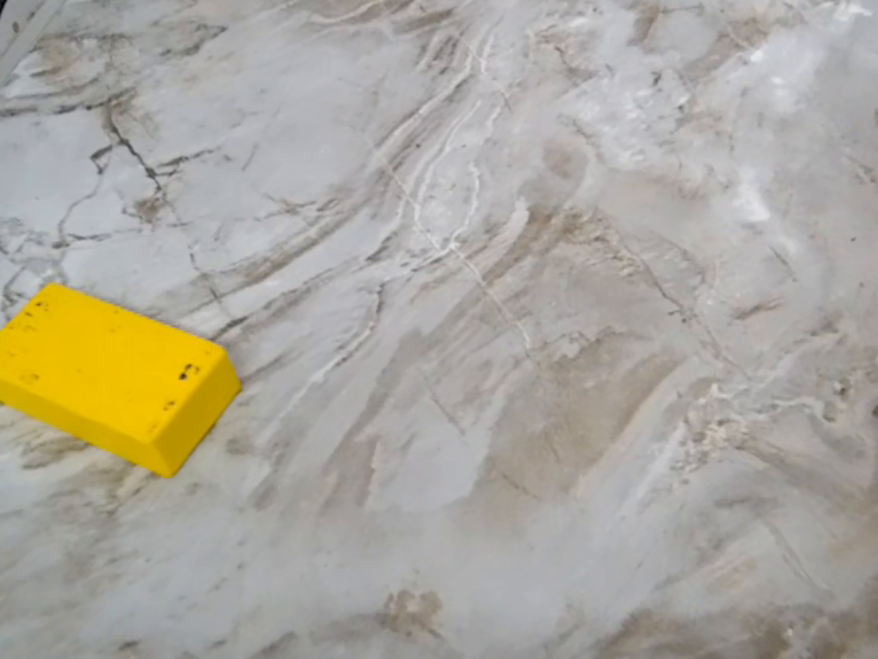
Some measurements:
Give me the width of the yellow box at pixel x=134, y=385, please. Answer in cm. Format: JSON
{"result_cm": 3.3}
